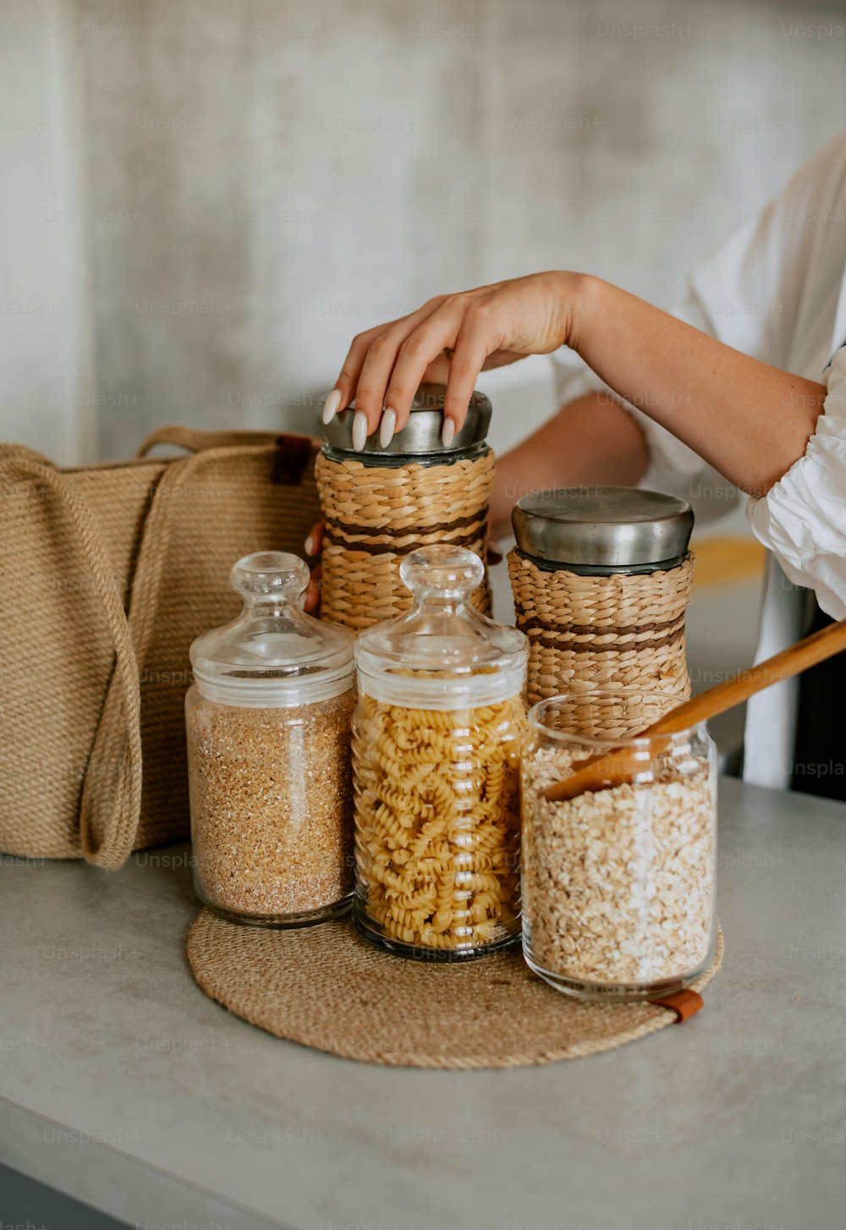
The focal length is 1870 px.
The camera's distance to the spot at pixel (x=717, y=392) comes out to 126 cm.
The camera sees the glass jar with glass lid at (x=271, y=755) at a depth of 116 cm.
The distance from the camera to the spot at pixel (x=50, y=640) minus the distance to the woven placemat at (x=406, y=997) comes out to 17 cm.
